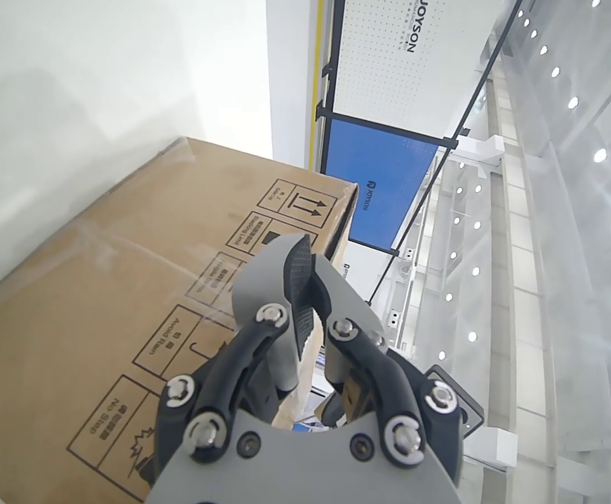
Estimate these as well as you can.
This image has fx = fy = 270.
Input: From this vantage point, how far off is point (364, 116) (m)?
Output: about 2.176 m
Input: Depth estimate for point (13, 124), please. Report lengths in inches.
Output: about 4.7 in
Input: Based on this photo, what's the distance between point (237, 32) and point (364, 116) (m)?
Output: about 2.199 m
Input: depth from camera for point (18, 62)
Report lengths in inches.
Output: about 4.4 in
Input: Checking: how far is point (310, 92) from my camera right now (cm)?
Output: about 195.6 cm
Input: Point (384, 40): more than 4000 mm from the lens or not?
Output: no
